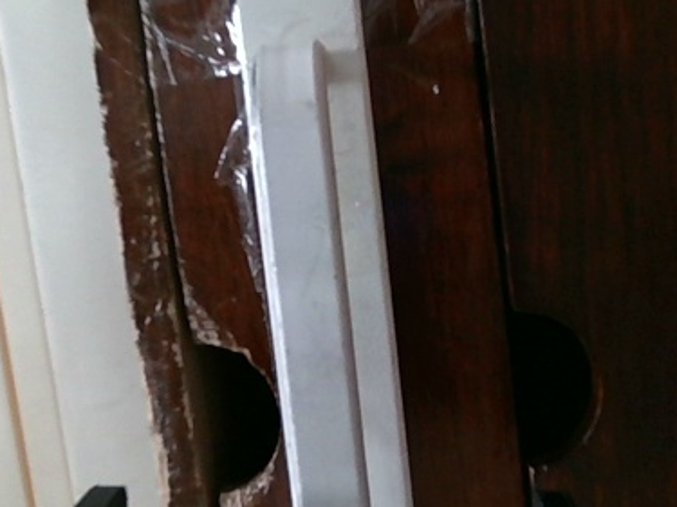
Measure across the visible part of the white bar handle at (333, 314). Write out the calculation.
Physical size ≈ 2.9 cm
Edges: (269, 321), (390, 308)
Apparent size = sqrt((390 - 269)^2 + (321 - 308)^2) = 122 px
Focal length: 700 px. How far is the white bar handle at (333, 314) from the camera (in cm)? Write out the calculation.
Depth = focal length * physical size / apparent size = 700 * 2.9 / 122 = 16.6 cm
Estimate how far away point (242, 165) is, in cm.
17.9
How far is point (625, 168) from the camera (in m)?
0.177
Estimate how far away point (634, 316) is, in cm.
18.0
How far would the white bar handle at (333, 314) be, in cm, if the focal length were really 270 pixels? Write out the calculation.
Depth = focal length * physical size / apparent size = 270 * 2.9 / 122 = 6.4 cm
